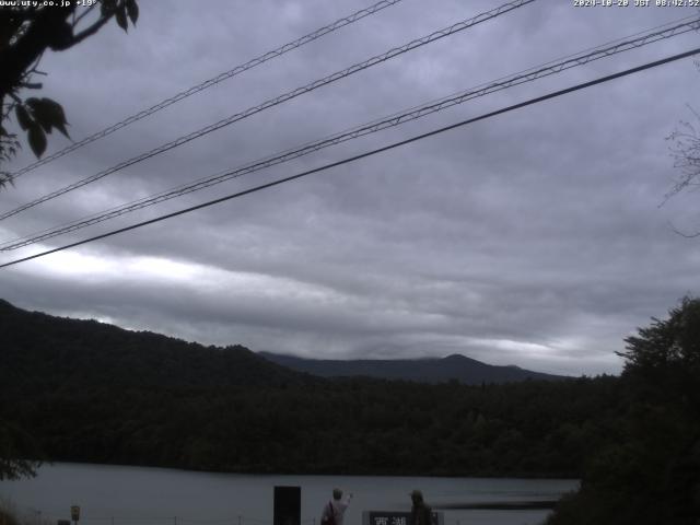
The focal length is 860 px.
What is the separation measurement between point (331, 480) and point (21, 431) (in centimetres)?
5304

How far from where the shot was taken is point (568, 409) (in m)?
68.8

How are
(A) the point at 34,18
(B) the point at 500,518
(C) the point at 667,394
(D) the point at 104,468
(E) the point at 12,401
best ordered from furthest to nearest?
(D) the point at 104,468 → (E) the point at 12,401 → (B) the point at 500,518 → (C) the point at 667,394 → (A) the point at 34,18

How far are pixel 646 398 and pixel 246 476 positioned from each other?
59.8m

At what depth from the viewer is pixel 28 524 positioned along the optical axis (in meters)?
21.9

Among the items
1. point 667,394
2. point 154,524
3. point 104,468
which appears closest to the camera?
point 667,394

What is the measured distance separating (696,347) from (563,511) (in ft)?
26.0

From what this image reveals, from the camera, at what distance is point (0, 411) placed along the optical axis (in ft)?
98.1

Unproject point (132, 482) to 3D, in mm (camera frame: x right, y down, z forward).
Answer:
(-15279, 15510, 60312)

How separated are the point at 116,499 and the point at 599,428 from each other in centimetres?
2699

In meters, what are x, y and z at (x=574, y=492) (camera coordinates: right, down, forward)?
(7.82, 8.01, 29.83)

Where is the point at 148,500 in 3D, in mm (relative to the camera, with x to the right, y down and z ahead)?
(-11147, 13141, 47344)

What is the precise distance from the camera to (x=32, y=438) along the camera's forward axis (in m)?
22.6

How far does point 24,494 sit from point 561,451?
4440 cm

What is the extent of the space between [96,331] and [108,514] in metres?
41.8

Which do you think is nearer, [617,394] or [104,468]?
[617,394]

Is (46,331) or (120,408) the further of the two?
(120,408)

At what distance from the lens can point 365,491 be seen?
56.2 metres

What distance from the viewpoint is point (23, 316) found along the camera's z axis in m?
58.3

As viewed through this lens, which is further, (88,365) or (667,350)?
(88,365)

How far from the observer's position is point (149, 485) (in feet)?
194

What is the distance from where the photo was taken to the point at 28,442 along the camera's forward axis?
73.1 ft

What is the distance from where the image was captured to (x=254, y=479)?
71562 mm
